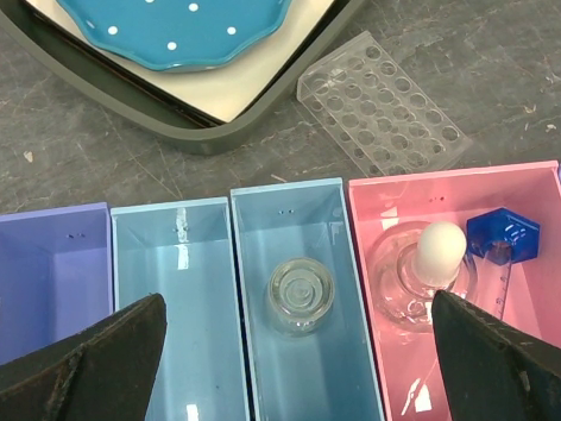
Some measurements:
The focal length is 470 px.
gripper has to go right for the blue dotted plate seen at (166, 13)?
no
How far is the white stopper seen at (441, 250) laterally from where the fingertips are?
Around 7.9 cm right.
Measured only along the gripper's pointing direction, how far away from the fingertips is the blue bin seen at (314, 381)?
6.1 cm or so.
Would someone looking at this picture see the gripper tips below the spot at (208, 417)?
No.
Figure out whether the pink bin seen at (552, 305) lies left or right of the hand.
Right, no doubt.
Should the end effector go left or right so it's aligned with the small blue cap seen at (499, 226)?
Right, that's it.
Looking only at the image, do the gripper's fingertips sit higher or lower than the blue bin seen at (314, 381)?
In the image, the gripper's fingertips appear higher than the blue bin seen at (314, 381).
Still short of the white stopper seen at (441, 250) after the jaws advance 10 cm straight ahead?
no
